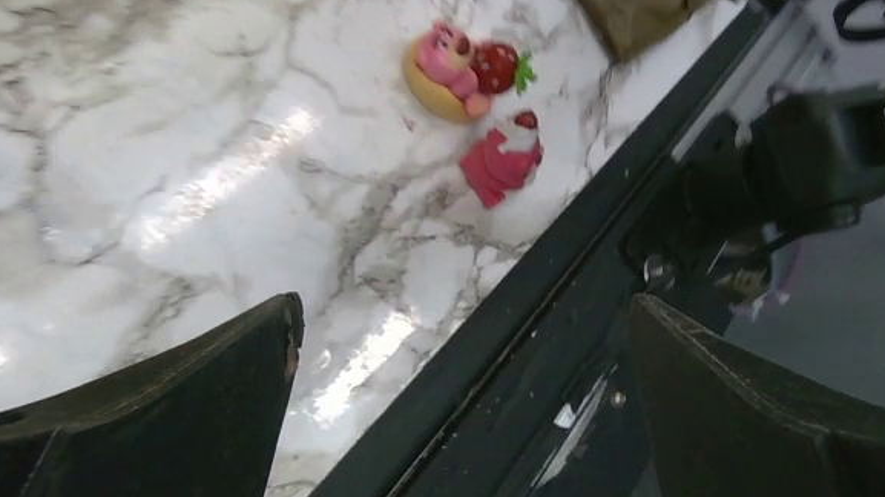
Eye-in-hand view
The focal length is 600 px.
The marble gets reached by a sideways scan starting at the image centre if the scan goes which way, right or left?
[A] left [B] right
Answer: A
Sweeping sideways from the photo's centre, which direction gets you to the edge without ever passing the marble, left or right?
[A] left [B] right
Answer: B
